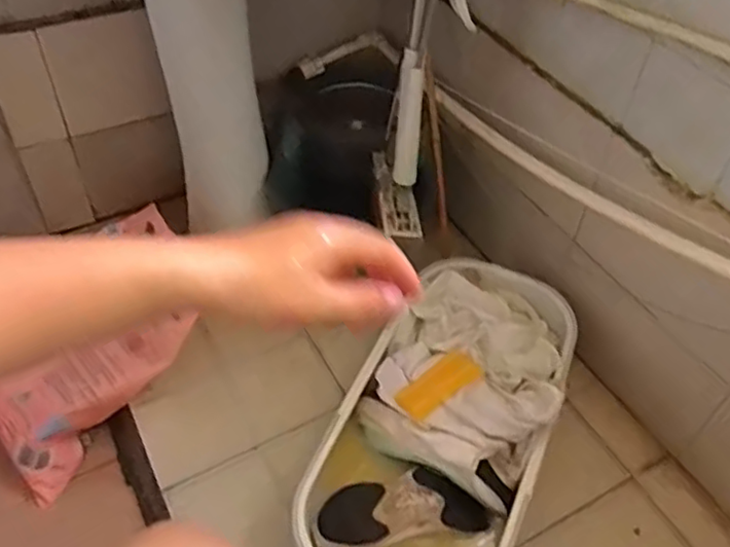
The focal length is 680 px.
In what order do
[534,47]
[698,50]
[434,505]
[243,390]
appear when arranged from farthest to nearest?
[243,390], [534,47], [434,505], [698,50]

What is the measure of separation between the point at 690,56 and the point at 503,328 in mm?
411

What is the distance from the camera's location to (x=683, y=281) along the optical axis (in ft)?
2.828

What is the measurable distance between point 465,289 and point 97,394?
560 mm

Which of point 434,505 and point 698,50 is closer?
point 698,50

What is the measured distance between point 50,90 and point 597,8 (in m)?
0.787

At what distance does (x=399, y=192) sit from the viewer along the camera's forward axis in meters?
0.967

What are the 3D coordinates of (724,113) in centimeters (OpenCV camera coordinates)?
(39.1, -17.4, 74.2)

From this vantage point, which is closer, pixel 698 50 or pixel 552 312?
pixel 698 50

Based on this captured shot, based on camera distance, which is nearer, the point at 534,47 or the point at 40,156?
the point at 534,47

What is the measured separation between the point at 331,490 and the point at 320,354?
293 mm

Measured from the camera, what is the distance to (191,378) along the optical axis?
1.076 meters

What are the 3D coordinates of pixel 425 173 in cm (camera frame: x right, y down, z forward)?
(9.9, -16.5, 112.3)

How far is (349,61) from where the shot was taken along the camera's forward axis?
4.059 ft

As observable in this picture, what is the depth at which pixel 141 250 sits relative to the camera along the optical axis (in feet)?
1.109

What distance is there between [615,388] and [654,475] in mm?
140

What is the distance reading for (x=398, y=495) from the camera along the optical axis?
832 mm

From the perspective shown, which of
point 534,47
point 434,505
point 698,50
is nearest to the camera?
point 698,50

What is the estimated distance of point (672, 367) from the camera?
93.4cm

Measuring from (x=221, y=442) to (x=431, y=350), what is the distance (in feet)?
1.137

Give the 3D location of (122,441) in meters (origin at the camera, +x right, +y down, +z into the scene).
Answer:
(-0.371, 0.258, 1.044)

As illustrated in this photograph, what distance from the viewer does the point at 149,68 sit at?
3.620ft

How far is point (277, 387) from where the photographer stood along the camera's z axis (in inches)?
41.94
